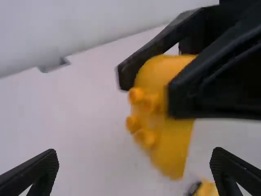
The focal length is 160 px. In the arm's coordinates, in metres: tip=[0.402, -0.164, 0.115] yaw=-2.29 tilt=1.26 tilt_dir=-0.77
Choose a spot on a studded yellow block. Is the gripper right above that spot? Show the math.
Studded yellow block: pixel (175, 139)
Where the gripper would land: (134, 157)
Error right in the image ≈ 0.016 m
Error up in the image ≈ -0.003 m
Image right, in the arm's axes = (cos(yaw), sin(yaw)) = (cos(-2.29), sin(-2.29)) = (-0.659, -0.752)
Image up, in the arm's axes = (-sin(yaw), cos(yaw)) = (0.752, -0.659)
Move = error right * image right + error up * image up = 0.016 * (-0.659, -0.752) + (-0.003) * (0.752, -0.659) = (-0.013, -0.010) m
Target = tip + move = (0.402, -0.164) + (-0.013, -0.010) = (0.389, -0.174) m
Length of the move = sqrt((-0.013)^2 + (-0.010)^2) = 0.016 m
Lined up (within 0.02 m)? 0.016 < 0.02, so yes
